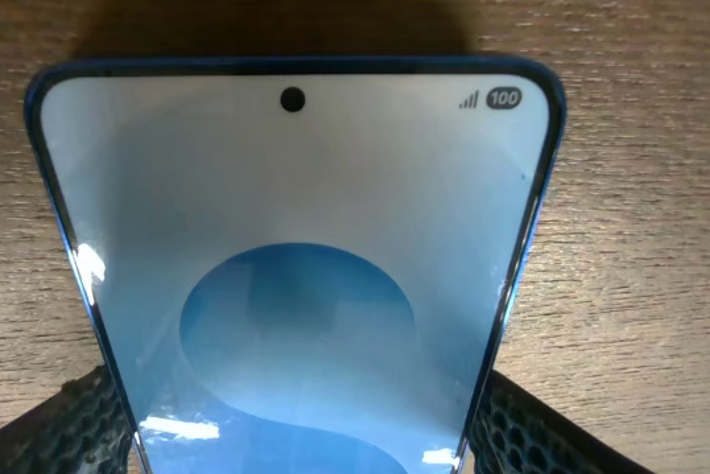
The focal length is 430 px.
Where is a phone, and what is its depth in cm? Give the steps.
Pixel: (298, 196)
Edges: (74, 268), (521, 265)
Span in the image = √((521 − 74)² + (268 − 265)²) = 447 px
Actual span ≈ 7.4 cm
Distance = focal length × actual span / span in the image = 430 × 7.4 / 447 = 7.1 cm
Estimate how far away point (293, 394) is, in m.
0.083
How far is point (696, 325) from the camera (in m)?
0.109
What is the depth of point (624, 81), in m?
0.077
